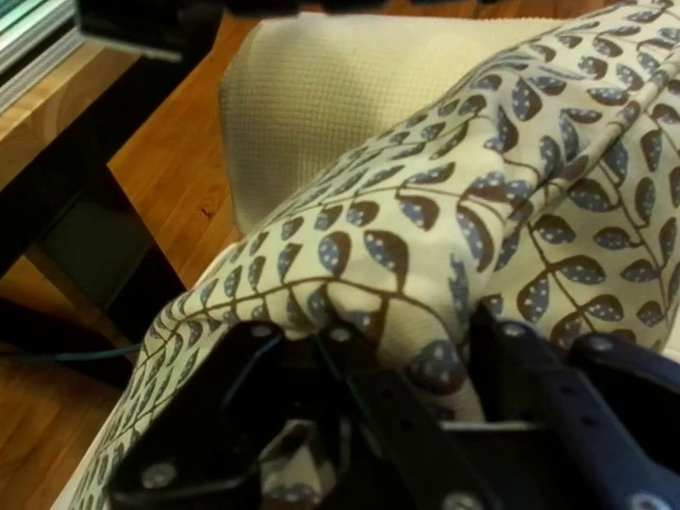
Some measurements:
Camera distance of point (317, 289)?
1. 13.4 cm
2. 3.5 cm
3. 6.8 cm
1
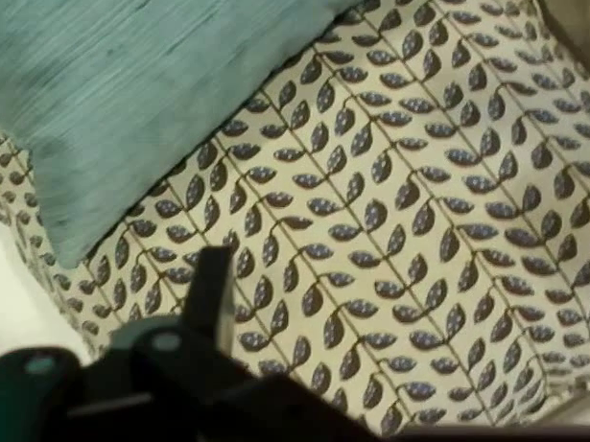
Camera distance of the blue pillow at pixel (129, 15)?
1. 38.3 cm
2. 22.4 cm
1
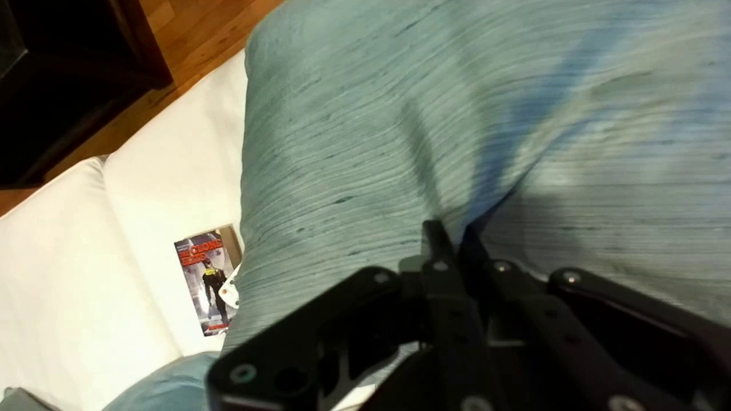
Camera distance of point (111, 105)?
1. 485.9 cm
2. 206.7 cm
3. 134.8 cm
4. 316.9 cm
3
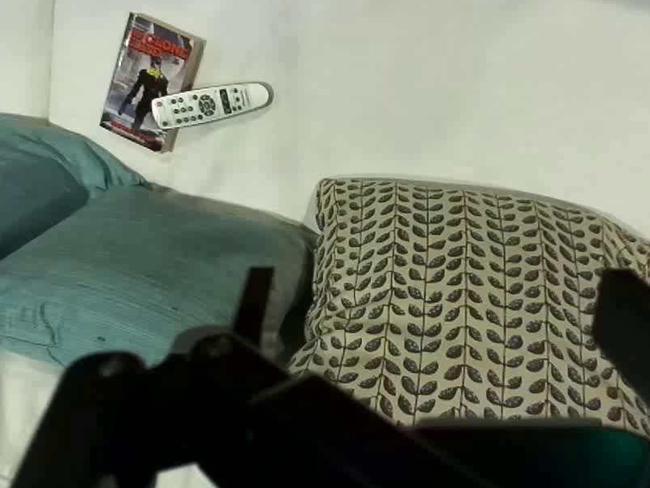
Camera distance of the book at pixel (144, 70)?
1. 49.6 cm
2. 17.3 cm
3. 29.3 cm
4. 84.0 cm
4
